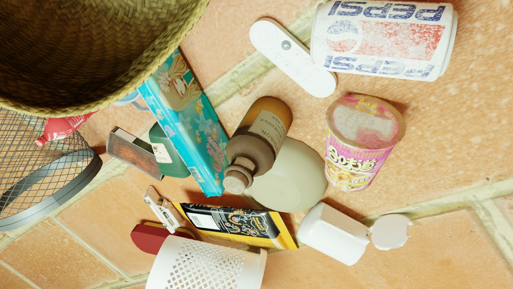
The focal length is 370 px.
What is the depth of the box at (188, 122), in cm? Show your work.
Edge pixels: (154, 72), (224, 190)
True size: about 20.9 cm
Apparent size = sqrt((224 - 154)^2 + (190 - 72)^2) = 137 px
Distance = focal length * true size / apparent size = 370 * 20.9 / 137 = 56.4 cm
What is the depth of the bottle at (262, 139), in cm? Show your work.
Edge pixels: (277, 98), (230, 193)
True size: about 14.4 cm
Apparent size = sqrt((277 - 230)^2 + (193 - 98)^2) = 106 px
Distance = focal length * true size / apparent size = 370 * 14.4 / 106 = 50.3 cm
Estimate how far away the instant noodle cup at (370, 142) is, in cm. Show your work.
Edge pixels: (359, 94), (359, 190)
True size: about 12.9 cm
Apparent size = 190 - 94 = 96 px
Distance = focal length * true size / apparent size = 370 * 12.9 / 96 = 49.7 cm
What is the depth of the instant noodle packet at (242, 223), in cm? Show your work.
Edge pixels: (172, 202), (296, 249)
True size: about 26.4 cm
Apparent size = sqrt((296 - 172)^2 + (249 - 202)^2) = 133 px
Distance = focal length * true size / apparent size = 370 * 26.4 / 133 = 73.4 cm
